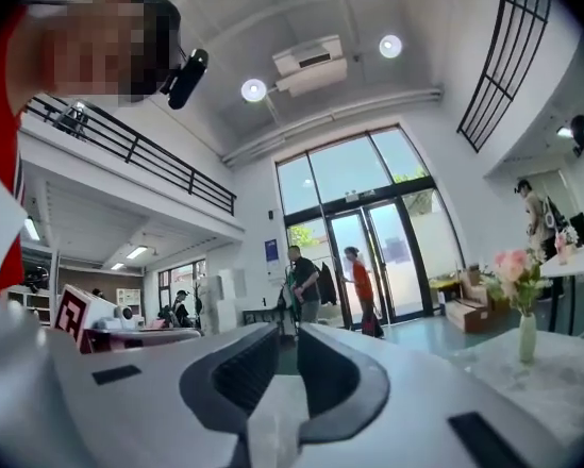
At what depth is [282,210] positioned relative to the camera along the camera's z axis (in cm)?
375.1

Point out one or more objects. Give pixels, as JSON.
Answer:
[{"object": "glass doors", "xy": [363, 258]}]

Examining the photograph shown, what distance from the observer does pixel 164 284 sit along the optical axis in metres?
4.927

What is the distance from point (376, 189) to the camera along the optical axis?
308.0 centimetres

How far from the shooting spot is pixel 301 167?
12.910 ft

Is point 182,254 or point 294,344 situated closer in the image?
point 294,344

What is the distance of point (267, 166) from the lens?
4017mm

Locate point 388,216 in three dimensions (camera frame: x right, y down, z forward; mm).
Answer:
(1952, -371, 2953)

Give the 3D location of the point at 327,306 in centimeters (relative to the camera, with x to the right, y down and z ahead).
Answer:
(69.7, 143.5, 293.9)

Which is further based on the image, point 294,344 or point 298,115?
point 298,115

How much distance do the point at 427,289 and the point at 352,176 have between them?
282.0 centimetres

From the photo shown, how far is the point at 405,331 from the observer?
6.593 feet

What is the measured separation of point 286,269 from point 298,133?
333.9 centimetres

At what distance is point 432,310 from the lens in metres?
2.242

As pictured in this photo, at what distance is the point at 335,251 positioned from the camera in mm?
3147

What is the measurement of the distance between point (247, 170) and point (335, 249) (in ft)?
10.306

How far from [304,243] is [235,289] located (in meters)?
1.773
